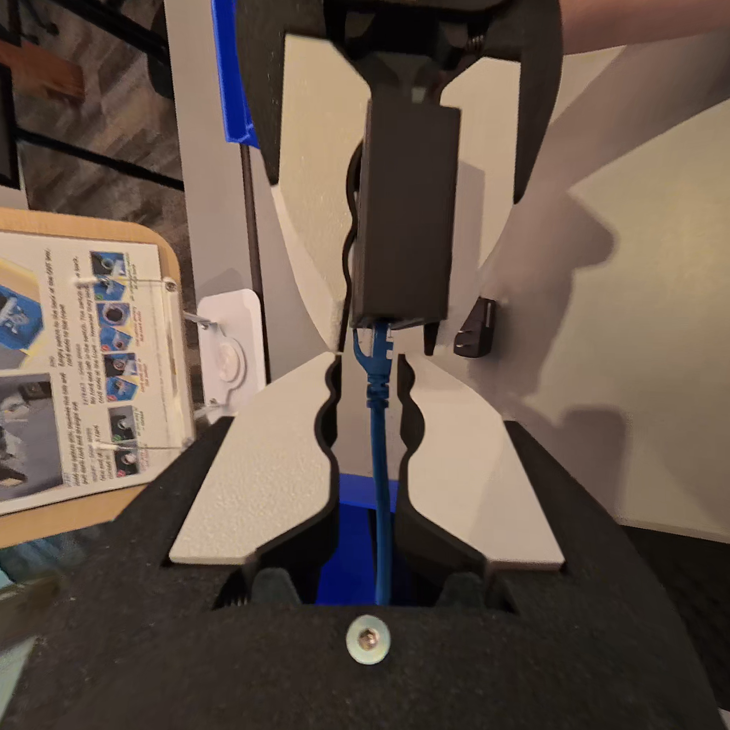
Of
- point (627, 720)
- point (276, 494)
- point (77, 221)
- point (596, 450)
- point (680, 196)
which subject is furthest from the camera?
point (77, 221)

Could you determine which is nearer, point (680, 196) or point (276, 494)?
point (276, 494)

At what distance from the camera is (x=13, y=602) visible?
3.907 meters

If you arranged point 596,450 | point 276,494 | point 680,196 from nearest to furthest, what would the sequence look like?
point 276,494 → point 680,196 → point 596,450

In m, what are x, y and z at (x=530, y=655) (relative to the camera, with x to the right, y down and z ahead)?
(0.022, 0.038, 0.046)

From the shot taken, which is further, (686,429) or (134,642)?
(686,429)

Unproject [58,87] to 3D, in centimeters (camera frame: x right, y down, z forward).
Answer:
(-184.9, -167.8, 235.4)

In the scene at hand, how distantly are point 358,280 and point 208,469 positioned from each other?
5.7cm

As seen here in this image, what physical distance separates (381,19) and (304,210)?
0.198 feet

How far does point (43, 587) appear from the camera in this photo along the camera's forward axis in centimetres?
408.8

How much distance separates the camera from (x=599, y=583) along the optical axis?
0.058 metres

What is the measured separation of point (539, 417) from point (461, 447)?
30.2 centimetres

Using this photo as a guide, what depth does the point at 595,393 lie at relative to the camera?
1.050 ft

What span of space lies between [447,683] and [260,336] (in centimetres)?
55.7

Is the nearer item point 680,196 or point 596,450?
point 680,196

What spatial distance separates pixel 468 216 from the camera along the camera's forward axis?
0.121 metres

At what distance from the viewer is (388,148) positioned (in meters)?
0.093

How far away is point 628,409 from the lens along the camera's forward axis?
0.307 m

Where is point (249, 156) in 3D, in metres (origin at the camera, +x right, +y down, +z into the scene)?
(-0.169, -0.306, 0.561)

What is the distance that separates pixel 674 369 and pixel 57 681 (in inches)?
14.78

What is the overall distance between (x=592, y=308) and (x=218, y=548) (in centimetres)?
34.8

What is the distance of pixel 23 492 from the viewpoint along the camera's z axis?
15.15 inches

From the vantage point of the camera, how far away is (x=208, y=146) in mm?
616
